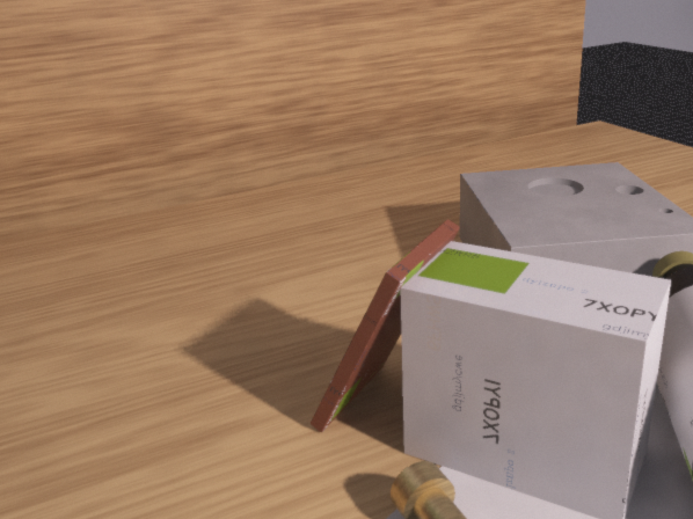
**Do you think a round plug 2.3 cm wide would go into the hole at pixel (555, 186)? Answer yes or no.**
yes

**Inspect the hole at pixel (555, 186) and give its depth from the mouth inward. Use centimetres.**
0.5 cm

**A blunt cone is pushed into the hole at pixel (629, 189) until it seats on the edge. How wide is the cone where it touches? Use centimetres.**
1.9 cm

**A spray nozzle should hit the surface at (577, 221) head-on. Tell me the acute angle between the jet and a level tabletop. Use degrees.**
90 degrees

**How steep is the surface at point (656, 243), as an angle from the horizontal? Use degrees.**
90 degrees

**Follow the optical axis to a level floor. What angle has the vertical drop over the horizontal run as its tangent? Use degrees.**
25 degrees

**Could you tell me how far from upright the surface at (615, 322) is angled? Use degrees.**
90 degrees

